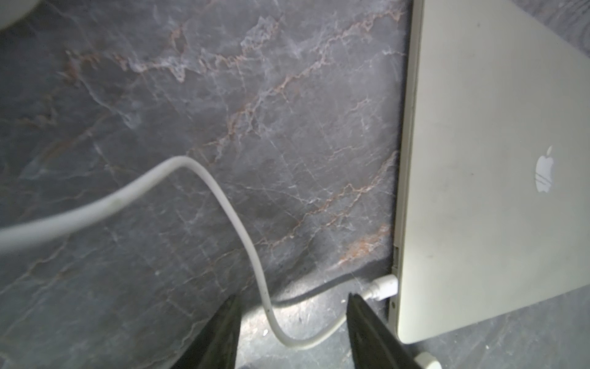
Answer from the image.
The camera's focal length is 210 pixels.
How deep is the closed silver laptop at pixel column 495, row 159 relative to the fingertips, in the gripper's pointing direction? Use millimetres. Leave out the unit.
76
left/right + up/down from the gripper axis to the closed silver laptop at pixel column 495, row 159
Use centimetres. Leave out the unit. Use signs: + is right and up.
(14.4, 3.8)
